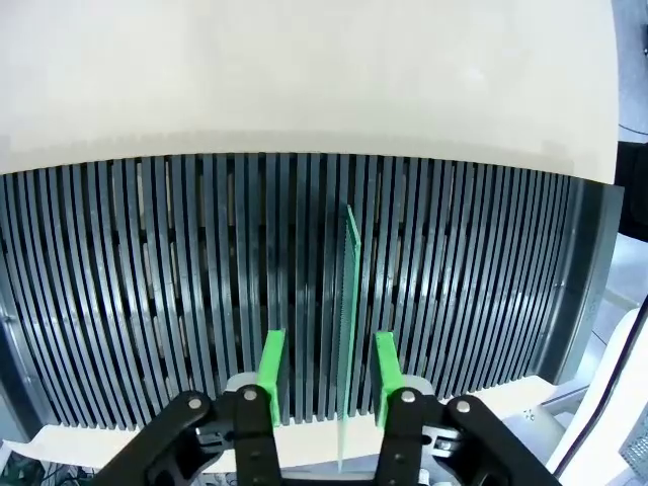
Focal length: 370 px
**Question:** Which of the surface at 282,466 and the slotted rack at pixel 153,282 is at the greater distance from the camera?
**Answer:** The surface at 282,466 is deeper.

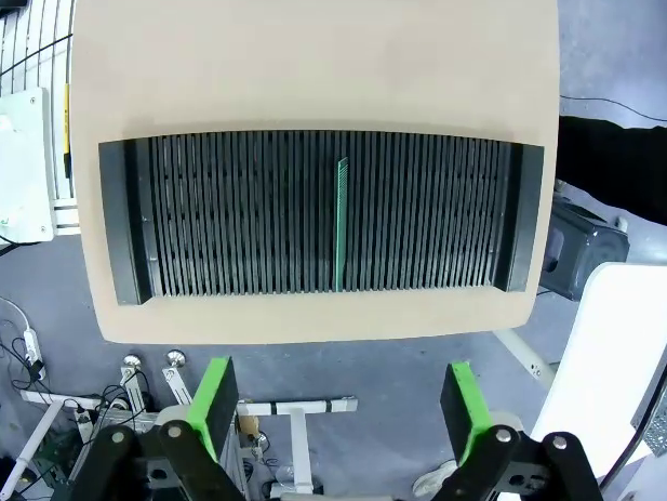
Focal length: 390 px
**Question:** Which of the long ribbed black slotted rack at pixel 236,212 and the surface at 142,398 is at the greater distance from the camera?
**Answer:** The surface at 142,398 is deeper.

